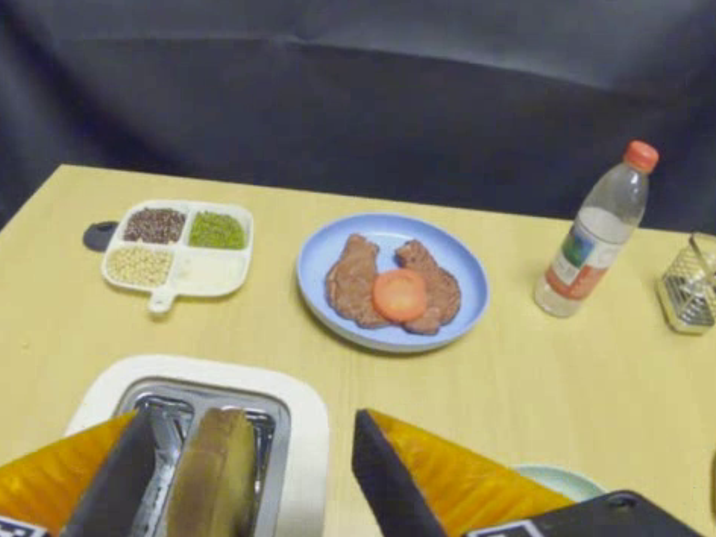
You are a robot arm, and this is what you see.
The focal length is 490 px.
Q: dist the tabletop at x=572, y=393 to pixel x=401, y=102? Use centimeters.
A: 51.8 centimeters
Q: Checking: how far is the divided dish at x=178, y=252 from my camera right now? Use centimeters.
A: 49.9 centimeters
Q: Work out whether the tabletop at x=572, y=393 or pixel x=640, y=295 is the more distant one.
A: pixel x=640, y=295
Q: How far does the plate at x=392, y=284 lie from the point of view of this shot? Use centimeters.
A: 50.7 centimeters
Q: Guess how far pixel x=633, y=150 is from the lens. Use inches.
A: 15.9 inches
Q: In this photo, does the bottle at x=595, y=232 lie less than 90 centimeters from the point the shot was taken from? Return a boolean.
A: true
